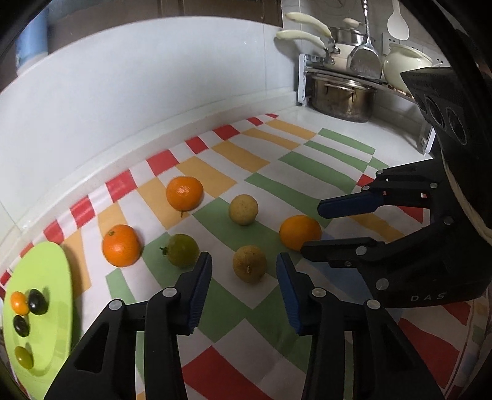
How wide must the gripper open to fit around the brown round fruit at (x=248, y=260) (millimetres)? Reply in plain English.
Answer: About 25 mm.
